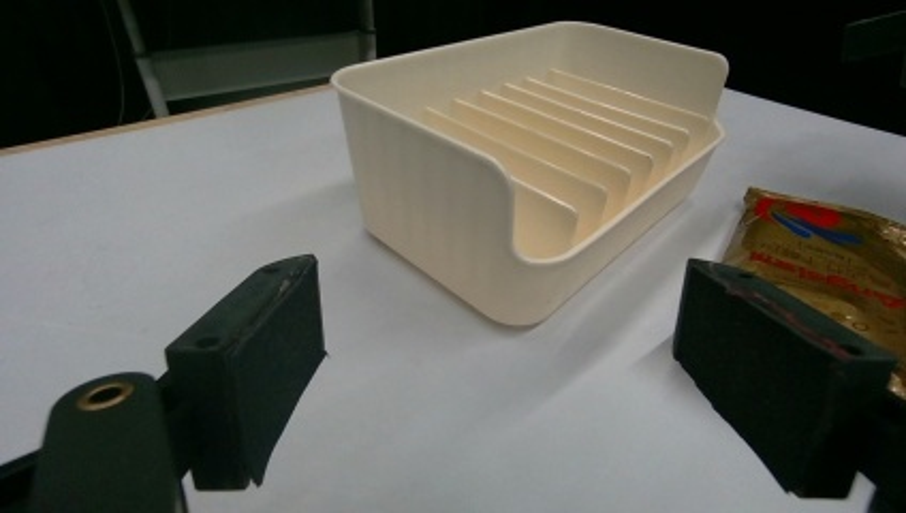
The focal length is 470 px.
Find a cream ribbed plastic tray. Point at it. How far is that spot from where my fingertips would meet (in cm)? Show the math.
Where the fingertips would meet: pixel (492, 287), depth: about 11.4 cm
Cream ribbed plastic tray: pixel (449, 204), depth: about 20.5 cm
Forward = object depth - fingertip depth = 20.5 - 11.4 = 9.1 cm
Right of the fingertips: about -1.1 cm
Down from the fingertips: about -3.1 cm
Total distance = sqrt(forward^2 + right^2 + down^2) = sqrt(9.1^2 + (-1.1)^2 + (-3.1)^2) = 9.7 cm
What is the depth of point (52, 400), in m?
0.19
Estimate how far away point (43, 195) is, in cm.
30.0
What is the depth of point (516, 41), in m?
0.32
